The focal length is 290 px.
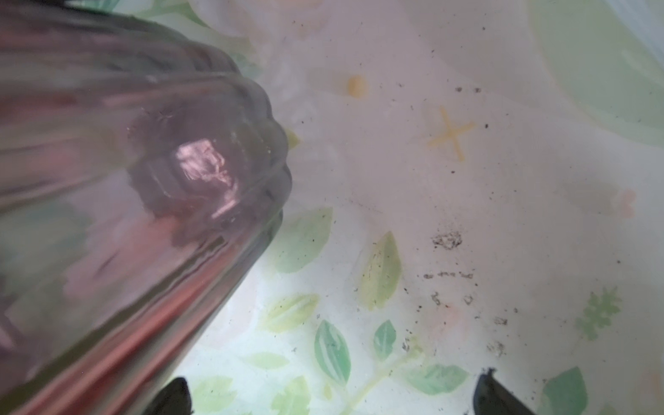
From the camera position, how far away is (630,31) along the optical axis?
180 mm

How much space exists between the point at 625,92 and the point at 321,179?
7.57 inches

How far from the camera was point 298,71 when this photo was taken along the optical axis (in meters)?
0.17

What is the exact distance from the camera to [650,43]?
0.593 feet

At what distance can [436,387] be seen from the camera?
0.17 meters

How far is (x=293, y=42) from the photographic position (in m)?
0.17

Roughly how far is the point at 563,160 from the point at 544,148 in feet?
0.04

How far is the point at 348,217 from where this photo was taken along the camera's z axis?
169 mm

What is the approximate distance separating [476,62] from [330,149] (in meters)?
0.10

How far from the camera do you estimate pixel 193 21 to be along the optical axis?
16.8cm

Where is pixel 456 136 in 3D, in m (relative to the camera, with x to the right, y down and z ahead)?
(0.074, -0.039, 0.173)

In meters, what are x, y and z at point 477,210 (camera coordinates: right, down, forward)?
(0.088, 0.002, 0.173)

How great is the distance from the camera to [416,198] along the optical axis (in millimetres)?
171

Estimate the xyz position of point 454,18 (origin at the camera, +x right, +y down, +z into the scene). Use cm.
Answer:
(7.2, -10.3, 17.5)

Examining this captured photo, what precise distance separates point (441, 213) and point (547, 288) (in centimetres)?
7.9

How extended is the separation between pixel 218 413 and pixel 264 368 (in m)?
0.04

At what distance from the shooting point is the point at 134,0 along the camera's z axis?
0.547 feet

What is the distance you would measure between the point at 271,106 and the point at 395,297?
0.13 m
